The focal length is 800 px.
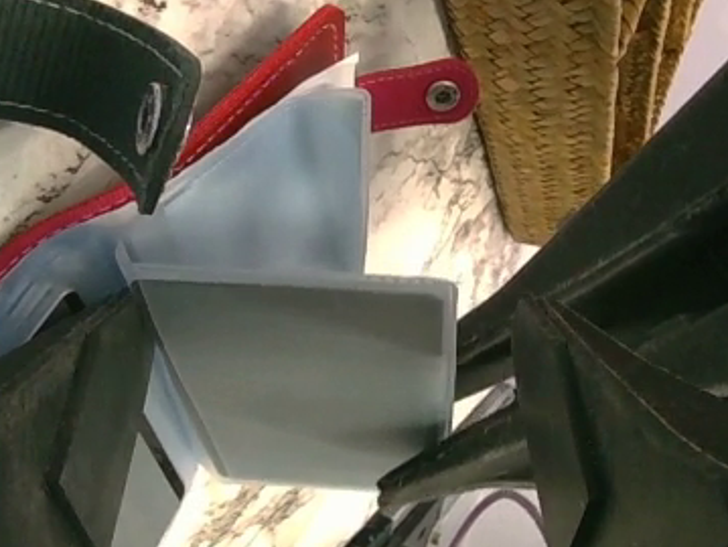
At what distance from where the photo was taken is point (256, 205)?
0.164 m

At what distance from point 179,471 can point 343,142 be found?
0.085 meters

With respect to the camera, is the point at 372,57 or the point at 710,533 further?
the point at 372,57

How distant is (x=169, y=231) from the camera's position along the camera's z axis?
5.77 inches

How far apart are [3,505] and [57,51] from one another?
0.060 m

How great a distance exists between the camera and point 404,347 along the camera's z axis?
0.141 m

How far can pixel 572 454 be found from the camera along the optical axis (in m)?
0.111

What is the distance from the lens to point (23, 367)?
104mm

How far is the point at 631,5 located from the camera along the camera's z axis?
0.267 meters

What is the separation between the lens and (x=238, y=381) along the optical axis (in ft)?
0.510

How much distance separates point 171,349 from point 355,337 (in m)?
0.037

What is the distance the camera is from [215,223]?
0.155 meters

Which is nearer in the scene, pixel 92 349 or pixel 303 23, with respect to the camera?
pixel 92 349

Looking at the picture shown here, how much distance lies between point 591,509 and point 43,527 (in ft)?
0.227

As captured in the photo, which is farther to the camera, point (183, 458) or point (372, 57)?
point (372, 57)

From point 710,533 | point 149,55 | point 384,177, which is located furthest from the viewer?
point 384,177

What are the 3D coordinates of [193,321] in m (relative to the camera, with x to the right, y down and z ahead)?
(-0.030, 0.008, 0.141)

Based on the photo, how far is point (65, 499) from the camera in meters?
0.109

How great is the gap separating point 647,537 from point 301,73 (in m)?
0.125

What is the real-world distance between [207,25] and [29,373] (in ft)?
0.288

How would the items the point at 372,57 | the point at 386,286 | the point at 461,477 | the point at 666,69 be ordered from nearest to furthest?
the point at 386,286, the point at 461,477, the point at 372,57, the point at 666,69

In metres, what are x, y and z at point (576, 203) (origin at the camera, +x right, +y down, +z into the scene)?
(0.106, -0.035, 0.396)

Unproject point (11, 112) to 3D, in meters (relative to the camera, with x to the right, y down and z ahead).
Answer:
(-0.051, -0.023, 0.113)
